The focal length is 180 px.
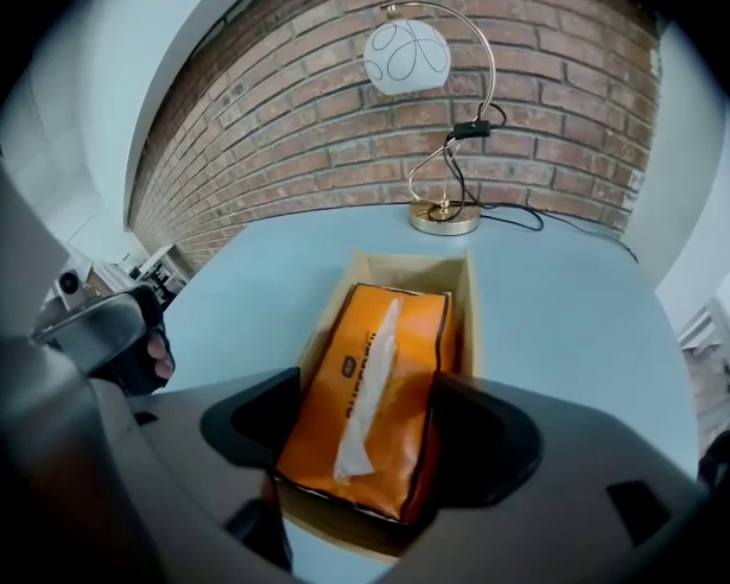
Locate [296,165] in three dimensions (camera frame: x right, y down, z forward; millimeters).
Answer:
(-206, -374, 442)

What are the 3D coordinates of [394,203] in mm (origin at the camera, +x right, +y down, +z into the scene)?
(82, -244, 457)

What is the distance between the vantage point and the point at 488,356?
0.559 feet

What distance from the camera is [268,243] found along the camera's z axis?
18.43 inches

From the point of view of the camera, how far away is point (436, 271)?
0.189 metres

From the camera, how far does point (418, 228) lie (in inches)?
13.57

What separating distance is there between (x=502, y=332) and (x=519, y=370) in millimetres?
49

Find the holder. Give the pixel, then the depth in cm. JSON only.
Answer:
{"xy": [465, 294], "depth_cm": 14.5}

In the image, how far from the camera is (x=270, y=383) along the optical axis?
0.064 m

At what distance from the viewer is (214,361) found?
24.2 cm

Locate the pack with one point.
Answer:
(369, 355)

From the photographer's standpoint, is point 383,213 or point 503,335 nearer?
point 503,335

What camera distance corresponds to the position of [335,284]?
297mm

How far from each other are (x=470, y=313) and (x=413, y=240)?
23.9cm

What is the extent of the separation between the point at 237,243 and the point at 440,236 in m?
0.637

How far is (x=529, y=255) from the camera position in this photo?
242 millimetres

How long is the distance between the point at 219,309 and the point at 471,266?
45.7cm

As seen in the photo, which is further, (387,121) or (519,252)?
(387,121)

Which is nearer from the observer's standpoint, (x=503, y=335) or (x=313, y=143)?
(x=503, y=335)
